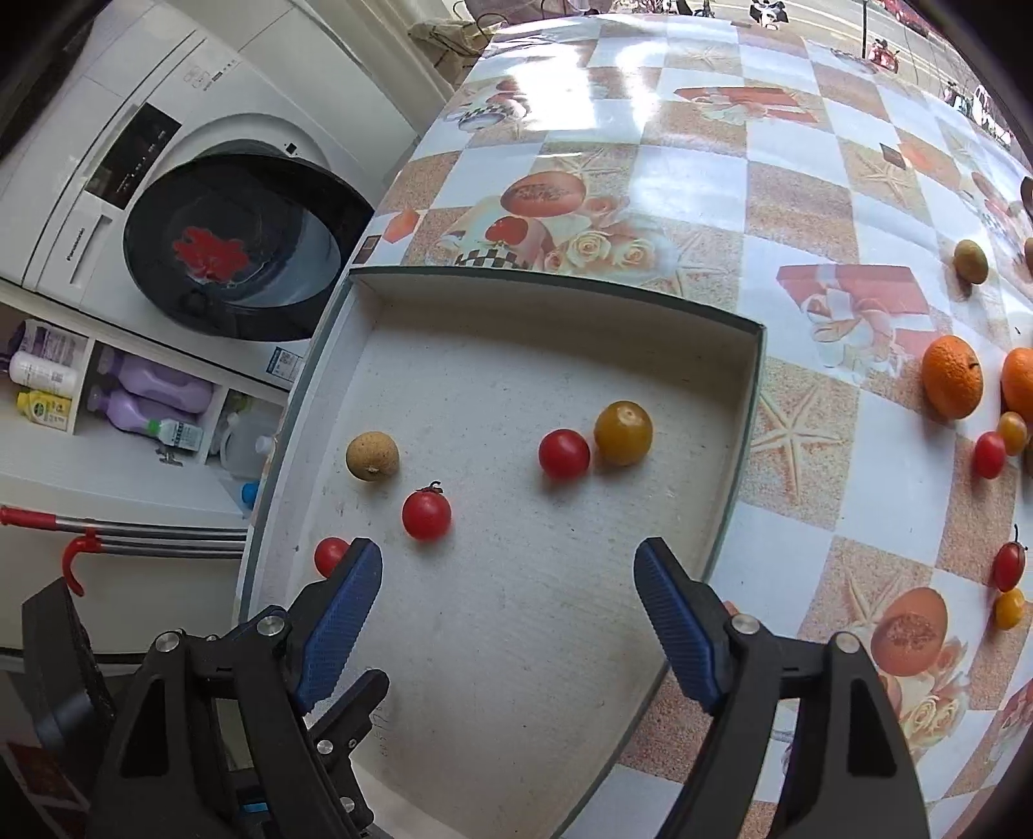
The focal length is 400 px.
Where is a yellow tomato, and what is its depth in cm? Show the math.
Position in the image: (622, 426)
Opposite edges: (623, 401), (623, 465)
Size in pixels = 465 - 401 = 64 px
Real size: about 2.4 cm
Depth = focal length * real size / size in pixels = 400 * 2.4 / 64 = 15.0 cm
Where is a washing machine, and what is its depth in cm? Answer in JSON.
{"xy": [202, 257], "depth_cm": 42.2}
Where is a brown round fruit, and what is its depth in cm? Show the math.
Position in the image: (371, 455)
Opposite edges: (372, 432), (372, 480)
Size in pixels = 480 - 432 = 48 px
Real size: about 2.3 cm
Depth = focal length * real size / size in pixels = 400 * 2.3 / 48 = 19.2 cm
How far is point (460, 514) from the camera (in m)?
0.176
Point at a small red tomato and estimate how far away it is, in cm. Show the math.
Position in the image: (565, 455)
Opposite edges: (538, 454), (590, 454)
Size in pixels = 590 - 538 = 52 px
Real size: about 2.0 cm
Depth = focal length * real size / size in pixels = 400 * 2.0 / 52 = 15.4 cm
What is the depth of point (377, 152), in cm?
93.7
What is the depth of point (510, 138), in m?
0.223
